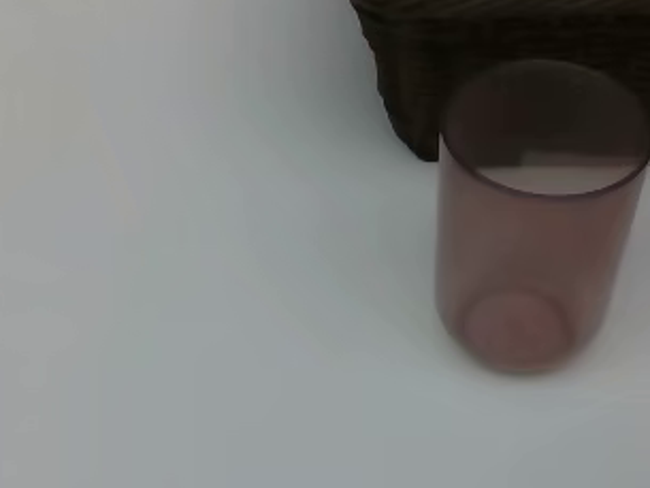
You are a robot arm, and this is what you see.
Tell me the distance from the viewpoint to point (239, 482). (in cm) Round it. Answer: 44cm
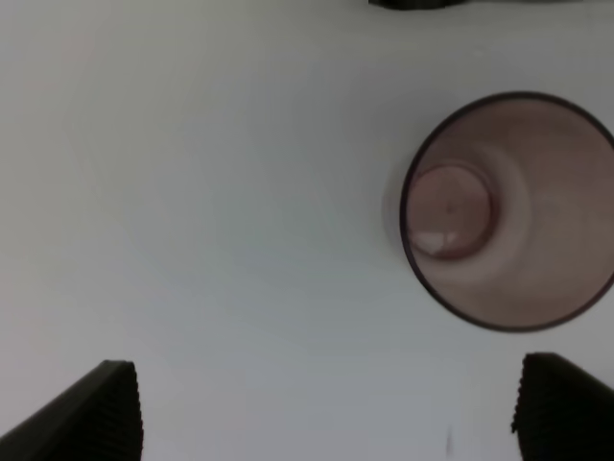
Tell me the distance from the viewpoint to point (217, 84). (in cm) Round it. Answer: 27cm
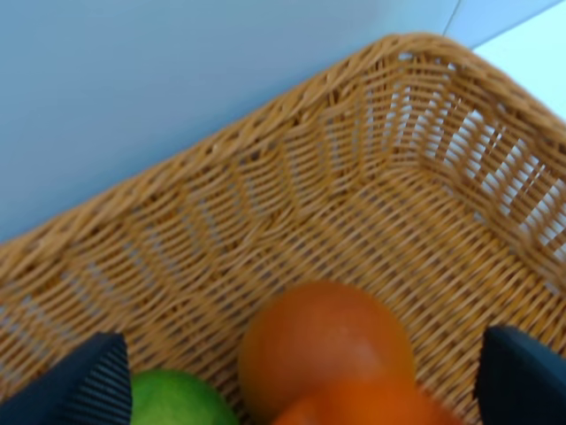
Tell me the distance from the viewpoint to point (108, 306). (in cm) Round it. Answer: 23cm
